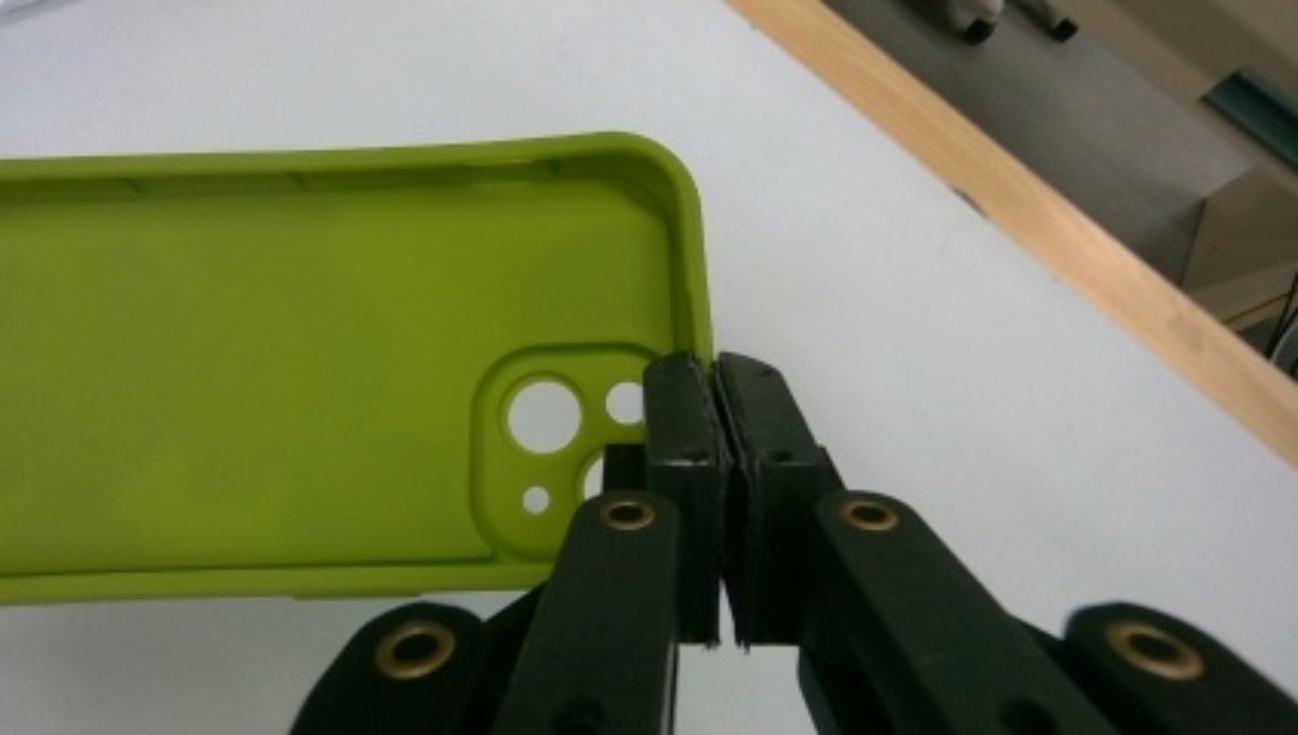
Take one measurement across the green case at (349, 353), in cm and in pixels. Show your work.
True size ≈ 6.5 cm
Edges: (341, 152), (360, 593)
Size in the image = √((360 − 341)² + (593 − 152)²) = 441 px
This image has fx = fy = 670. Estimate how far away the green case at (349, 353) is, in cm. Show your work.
Distance = focal length × true size / size in the image = 670 × 6.5 / 441 = 9.9 cm
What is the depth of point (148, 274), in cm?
10.2
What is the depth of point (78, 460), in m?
0.097
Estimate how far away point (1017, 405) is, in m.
0.287
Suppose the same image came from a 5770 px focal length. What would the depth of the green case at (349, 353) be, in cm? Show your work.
Distance = focal length × true size / size in the image = 5770 × 6.5 / 441 = 85.0 cm
